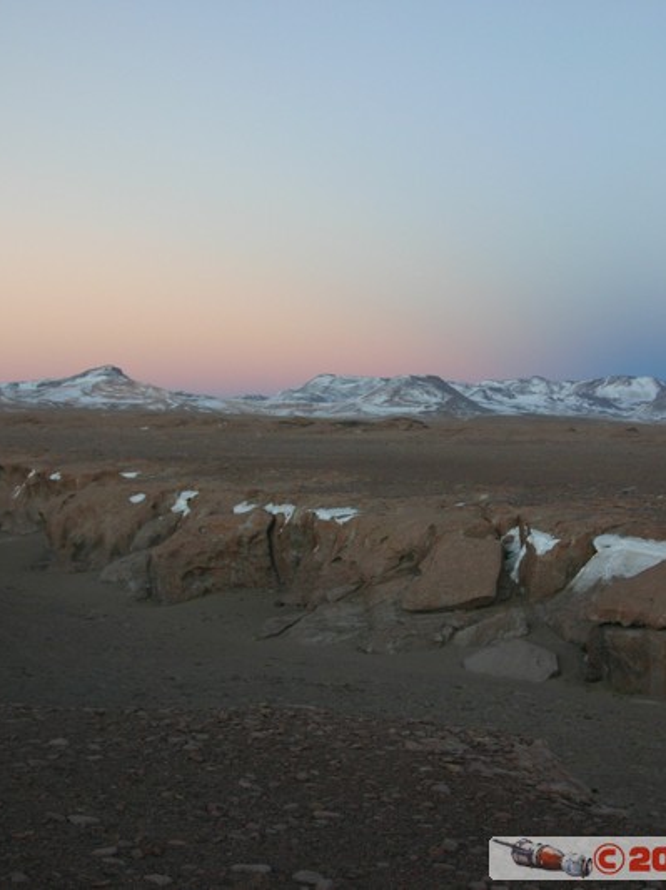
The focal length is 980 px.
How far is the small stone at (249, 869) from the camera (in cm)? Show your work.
Opposite edges: (231, 868), (271, 869)
Physical size ≈ 16.7 cm
Apparent size = √((271 − 231)² + (869 − 868)²) = 40 px
Distance = focal length × physical size / apparent size = 980 × 16.7 / 40 = 409.1 cm
